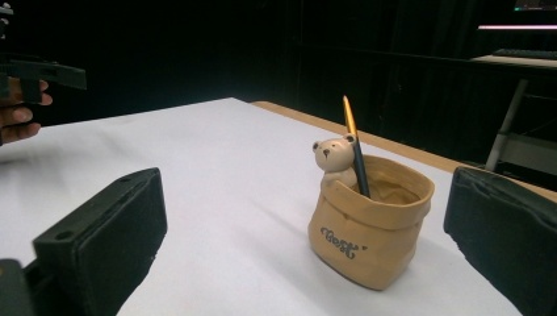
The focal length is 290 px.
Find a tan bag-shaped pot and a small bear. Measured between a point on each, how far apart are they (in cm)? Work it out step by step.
Tan bag-shaped pot: pixel (363, 229), depth: about 19.1 cm
Small bear: pixel (333, 150), depth: about 19.6 cm
Gap across the image: about 5.7 cm
Depth gap = 19.6 - 19.1 = 0.5 cm
Distance = sqrt(gap across the image^2 + depth gap^2) = sqrt(5.7^2 + 0.5^2) = 5.7 cm
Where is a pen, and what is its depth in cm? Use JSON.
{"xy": [356, 158], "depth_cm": 21.3}
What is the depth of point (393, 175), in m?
0.232
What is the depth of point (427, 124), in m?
1.763
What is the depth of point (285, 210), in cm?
29.9
